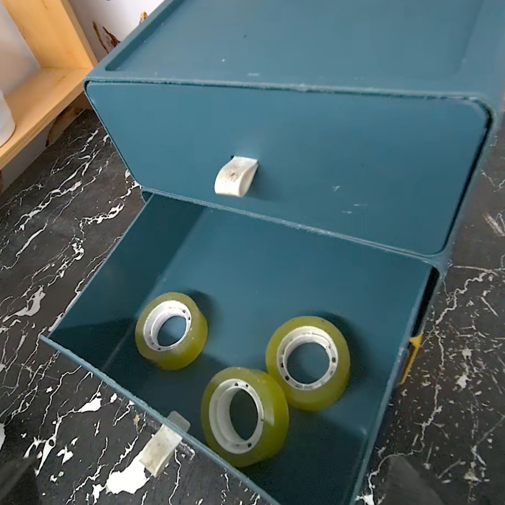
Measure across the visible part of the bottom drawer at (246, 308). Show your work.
Real size: about 19.7 cm
Opposite edges: (132, 226), (384, 409)
Size in pixels = sqrt((384 - 132)^2 + (409 - 226)^2) = 311 px
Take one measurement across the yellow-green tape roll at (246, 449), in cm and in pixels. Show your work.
Real size: about 4.9 cm
Opposite edges: (201, 417), (288, 417)
Size in pixels = 288 - 201 = 87 px
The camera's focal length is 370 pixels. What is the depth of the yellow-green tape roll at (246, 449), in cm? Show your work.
Depth = focal length * real size / size in pixels = 370 * 4.9 / 87 = 20.8 cm
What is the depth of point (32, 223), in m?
0.533
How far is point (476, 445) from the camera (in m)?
0.245
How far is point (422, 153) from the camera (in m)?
0.129
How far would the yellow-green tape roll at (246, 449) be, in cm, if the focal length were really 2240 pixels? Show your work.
Depth = focal length * real size / size in pixels = 2240 * 4.9 / 87 = 126.2 cm
